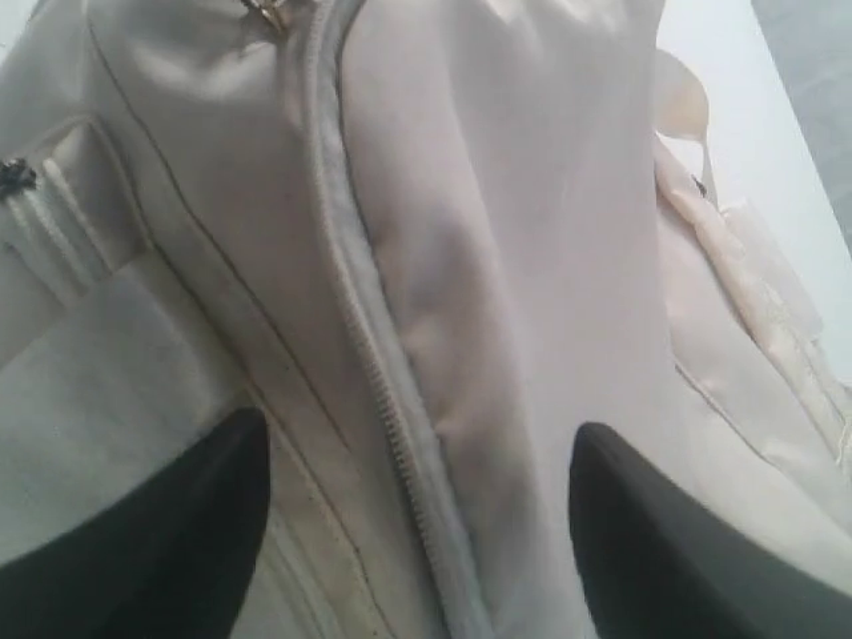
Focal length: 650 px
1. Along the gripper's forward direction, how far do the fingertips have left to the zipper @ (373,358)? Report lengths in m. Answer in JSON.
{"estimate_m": 0.009}
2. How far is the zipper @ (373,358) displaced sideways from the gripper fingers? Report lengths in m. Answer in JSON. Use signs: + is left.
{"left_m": 0.009}
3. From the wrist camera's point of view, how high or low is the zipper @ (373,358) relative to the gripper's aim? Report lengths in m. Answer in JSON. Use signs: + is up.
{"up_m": 0.018}
